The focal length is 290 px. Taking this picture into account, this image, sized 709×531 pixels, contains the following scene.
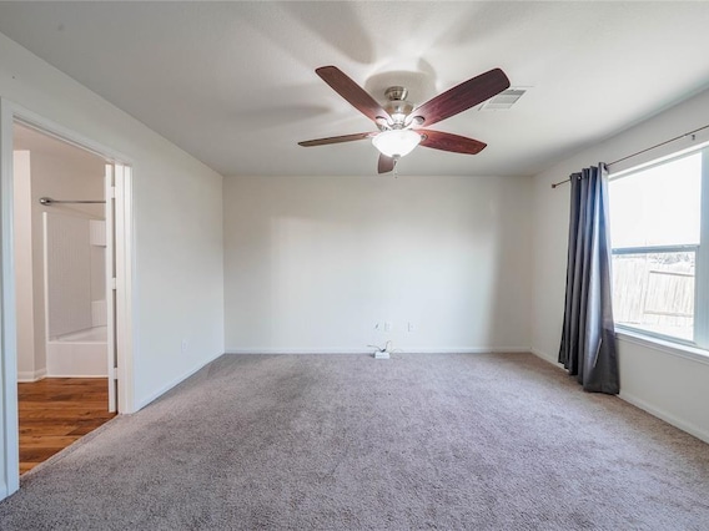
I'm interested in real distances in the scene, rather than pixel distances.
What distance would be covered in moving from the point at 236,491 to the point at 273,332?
8.24 ft

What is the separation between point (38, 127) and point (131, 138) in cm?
70

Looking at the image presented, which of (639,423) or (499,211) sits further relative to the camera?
(499,211)

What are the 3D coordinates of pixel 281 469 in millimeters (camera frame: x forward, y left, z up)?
(1748, 430, -1209)

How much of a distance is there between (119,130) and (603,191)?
4.17 metres

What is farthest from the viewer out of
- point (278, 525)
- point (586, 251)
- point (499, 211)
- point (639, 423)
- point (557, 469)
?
point (499, 211)

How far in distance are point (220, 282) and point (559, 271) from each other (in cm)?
427

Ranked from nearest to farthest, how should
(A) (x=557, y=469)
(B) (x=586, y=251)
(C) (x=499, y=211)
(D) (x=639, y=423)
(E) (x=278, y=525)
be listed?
(E) (x=278, y=525), (A) (x=557, y=469), (D) (x=639, y=423), (B) (x=586, y=251), (C) (x=499, y=211)

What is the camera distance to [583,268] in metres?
2.84

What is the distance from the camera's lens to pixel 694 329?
6.86 feet

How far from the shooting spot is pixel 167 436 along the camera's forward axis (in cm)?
209

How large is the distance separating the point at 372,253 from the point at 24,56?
328cm

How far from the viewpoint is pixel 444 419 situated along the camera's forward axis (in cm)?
229

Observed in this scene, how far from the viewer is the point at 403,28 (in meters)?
1.43

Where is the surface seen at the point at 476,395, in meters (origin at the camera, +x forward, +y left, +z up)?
(2.69, -1.13, -1.21)

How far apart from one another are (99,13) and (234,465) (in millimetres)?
2451

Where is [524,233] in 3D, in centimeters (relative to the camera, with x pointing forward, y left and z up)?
(397, -234, 44)

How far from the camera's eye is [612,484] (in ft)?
5.24

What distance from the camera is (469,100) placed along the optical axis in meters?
1.51

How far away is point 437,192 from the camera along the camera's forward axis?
157 inches

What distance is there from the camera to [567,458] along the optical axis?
1814mm

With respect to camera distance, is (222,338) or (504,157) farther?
(222,338)

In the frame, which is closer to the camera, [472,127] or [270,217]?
[472,127]
